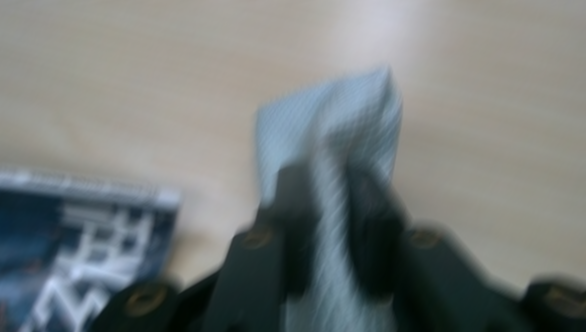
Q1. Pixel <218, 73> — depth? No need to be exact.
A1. approximately 9 inches

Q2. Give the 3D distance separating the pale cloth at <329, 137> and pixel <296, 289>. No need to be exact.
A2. approximately 2 inches

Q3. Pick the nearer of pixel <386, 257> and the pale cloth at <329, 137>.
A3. pixel <386, 257>

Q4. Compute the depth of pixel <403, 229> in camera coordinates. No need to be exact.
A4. approximately 3 inches

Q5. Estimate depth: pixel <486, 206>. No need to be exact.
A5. approximately 7 inches

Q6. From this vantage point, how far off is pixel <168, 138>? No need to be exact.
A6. approximately 8 inches

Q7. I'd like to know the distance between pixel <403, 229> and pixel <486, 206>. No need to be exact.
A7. approximately 5 inches

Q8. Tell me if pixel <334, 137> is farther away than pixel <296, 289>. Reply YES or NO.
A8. YES

